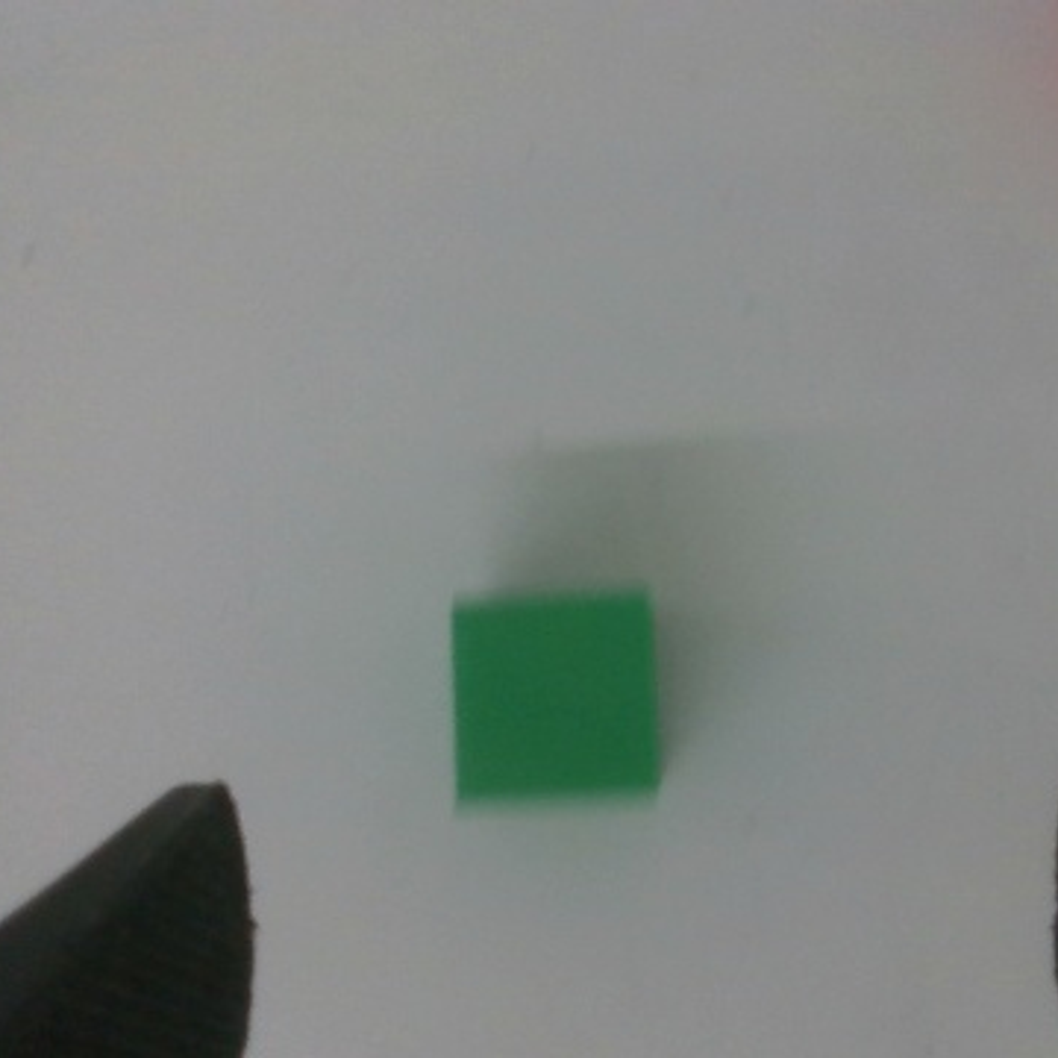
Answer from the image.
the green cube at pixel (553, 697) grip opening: 2 in.
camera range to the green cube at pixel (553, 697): 13 in.
